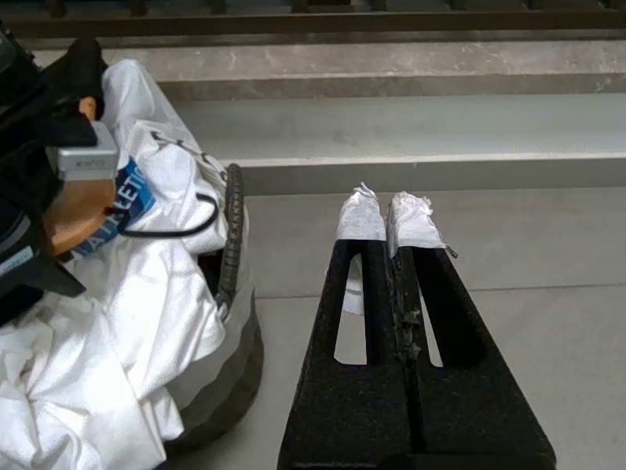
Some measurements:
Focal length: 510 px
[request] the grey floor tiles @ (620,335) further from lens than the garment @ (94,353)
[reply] Yes.
